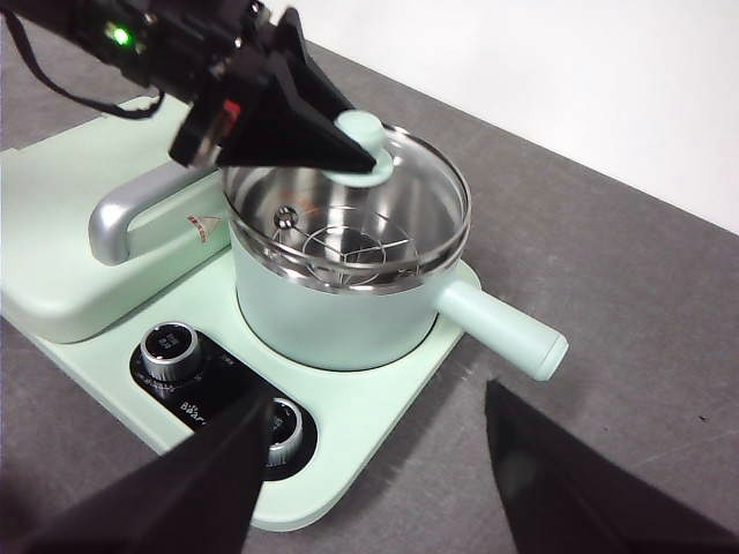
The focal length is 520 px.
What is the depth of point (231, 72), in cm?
23.9
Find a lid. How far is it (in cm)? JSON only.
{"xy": [325, 230], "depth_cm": 38.8}
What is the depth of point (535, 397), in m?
0.422
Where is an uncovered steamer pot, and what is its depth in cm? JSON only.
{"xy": [306, 282], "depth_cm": 28.8}
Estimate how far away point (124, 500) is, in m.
0.075
